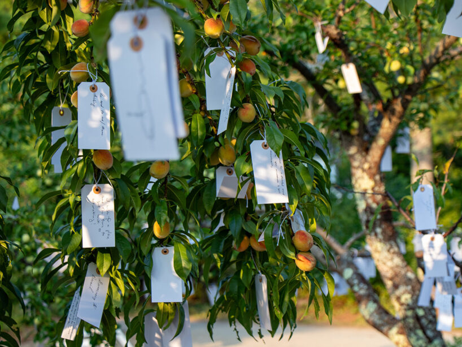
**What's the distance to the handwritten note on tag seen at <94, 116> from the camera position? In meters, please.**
1.437 meters

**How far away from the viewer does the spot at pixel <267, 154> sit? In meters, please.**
1.466 meters

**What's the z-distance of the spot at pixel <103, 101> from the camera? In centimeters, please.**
146.5 centimeters

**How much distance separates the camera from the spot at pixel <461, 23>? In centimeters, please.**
139.6 centimeters

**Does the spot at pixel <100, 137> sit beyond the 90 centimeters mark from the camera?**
yes

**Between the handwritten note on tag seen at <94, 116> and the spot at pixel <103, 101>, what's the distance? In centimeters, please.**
4.4 centimeters

